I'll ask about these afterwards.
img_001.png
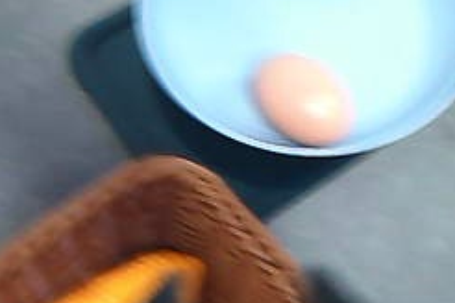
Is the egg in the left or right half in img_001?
right

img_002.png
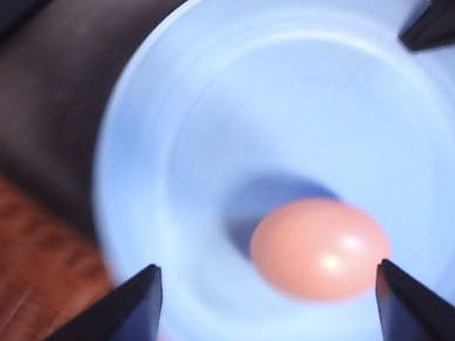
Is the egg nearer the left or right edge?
right

